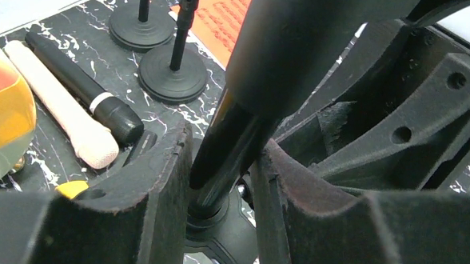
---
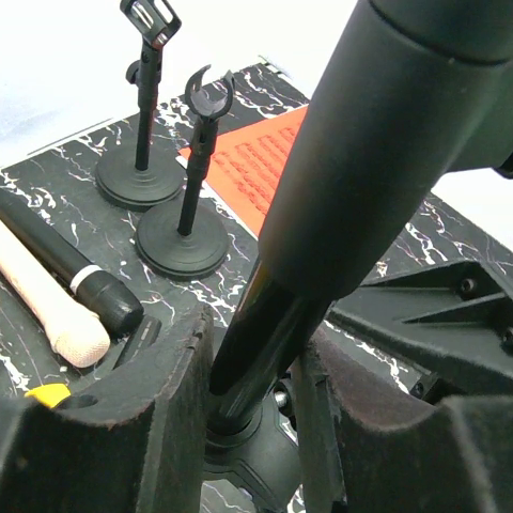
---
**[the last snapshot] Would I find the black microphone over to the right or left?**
Left.

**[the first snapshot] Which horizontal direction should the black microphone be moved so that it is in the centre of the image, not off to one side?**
Right.

